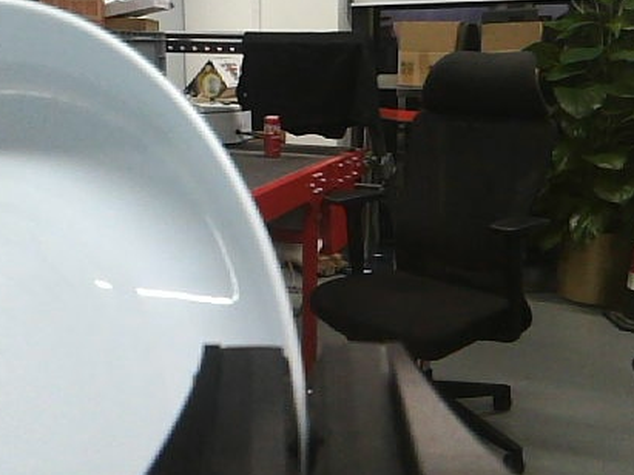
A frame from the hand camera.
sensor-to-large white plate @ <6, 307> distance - 17.0 cm
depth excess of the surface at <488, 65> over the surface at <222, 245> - 196.2 cm
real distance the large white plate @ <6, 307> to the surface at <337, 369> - 9.4 cm
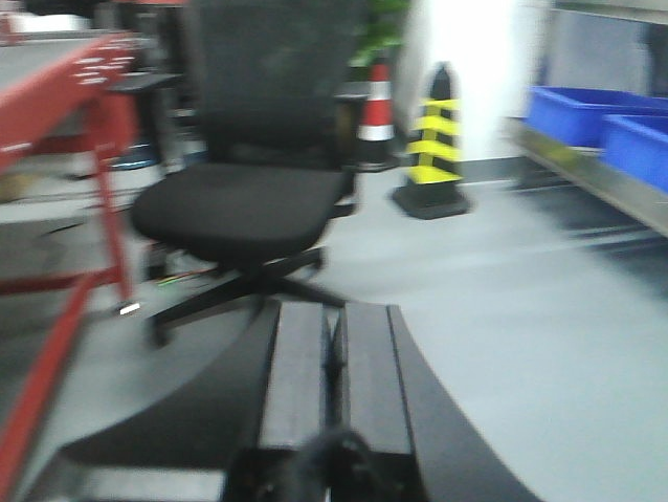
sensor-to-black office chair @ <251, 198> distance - 124.3 cm
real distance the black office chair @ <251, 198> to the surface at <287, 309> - 114.8 cm
